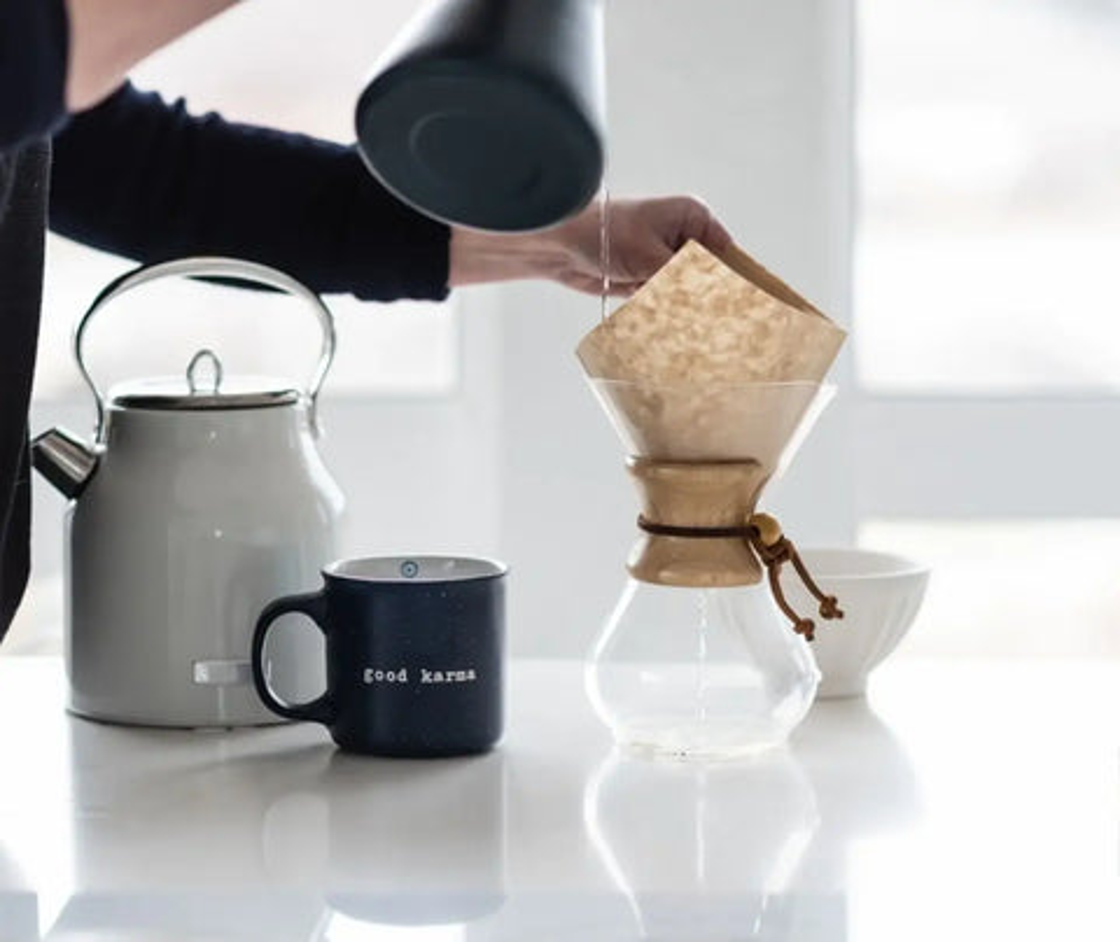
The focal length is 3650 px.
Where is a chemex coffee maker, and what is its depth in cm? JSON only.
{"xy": [701, 504], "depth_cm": 197.8}
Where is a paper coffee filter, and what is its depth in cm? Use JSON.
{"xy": [712, 327], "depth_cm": 195.7}
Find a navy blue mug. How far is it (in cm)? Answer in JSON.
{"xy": [402, 656], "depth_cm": 198.9}
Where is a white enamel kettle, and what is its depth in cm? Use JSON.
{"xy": [192, 530], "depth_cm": 205.2}
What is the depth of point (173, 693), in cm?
206.4
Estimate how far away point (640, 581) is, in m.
2.000
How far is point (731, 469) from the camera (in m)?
1.975
